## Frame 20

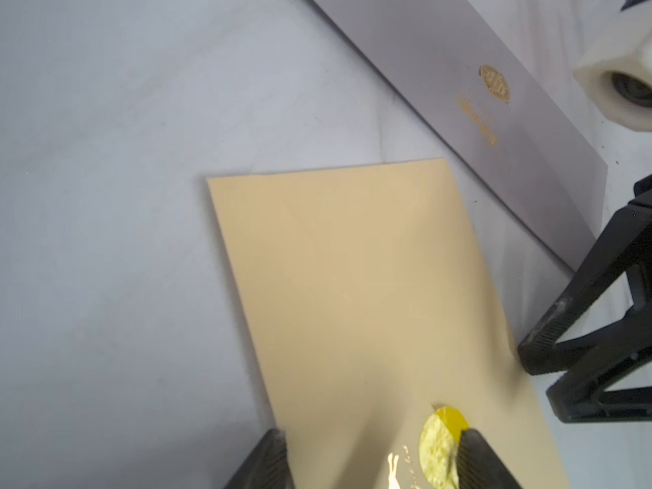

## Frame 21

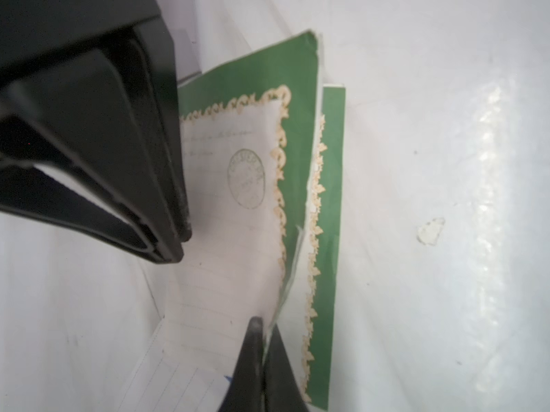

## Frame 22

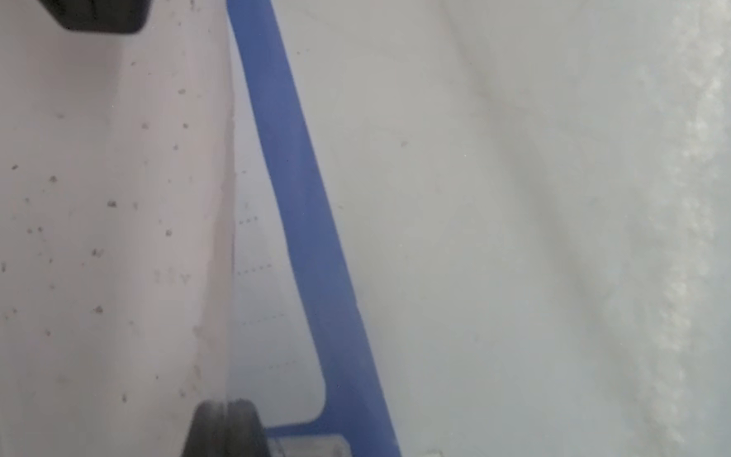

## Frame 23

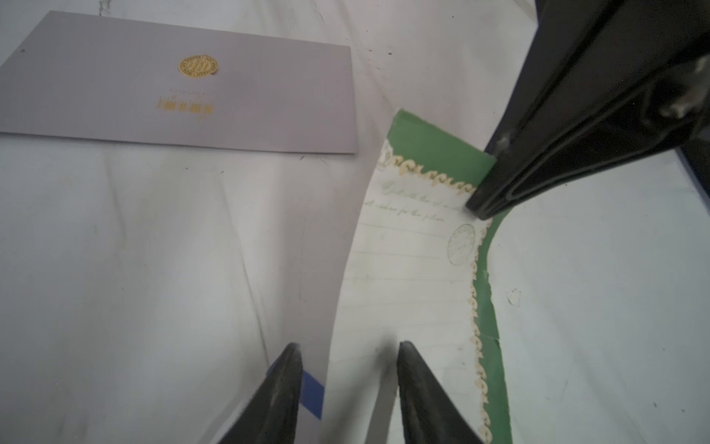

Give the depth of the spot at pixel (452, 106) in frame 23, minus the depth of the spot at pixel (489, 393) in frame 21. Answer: 116mm
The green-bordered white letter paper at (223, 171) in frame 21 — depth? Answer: 100mm
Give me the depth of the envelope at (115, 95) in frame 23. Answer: 156mm
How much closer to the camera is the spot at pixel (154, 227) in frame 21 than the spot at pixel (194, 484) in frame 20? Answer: 22mm
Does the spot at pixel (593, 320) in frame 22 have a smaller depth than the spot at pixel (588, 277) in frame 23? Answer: Yes
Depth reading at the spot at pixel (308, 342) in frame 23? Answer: 115mm
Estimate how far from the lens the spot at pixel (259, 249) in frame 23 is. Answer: 130mm
